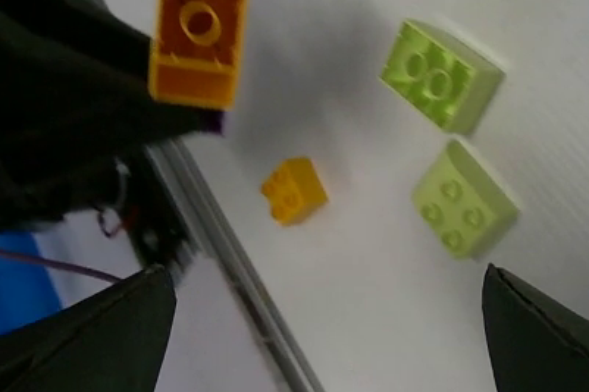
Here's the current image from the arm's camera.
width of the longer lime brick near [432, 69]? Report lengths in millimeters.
About 35 mm.
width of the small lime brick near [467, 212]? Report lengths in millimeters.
About 45 mm.
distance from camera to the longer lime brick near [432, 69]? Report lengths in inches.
About 10.2 in.
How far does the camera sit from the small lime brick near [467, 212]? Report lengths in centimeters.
About 25.4 cm.
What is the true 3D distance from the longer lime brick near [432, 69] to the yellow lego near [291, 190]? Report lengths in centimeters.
About 12.4 cm.
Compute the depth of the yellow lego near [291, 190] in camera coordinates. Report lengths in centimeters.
About 34.5 cm.
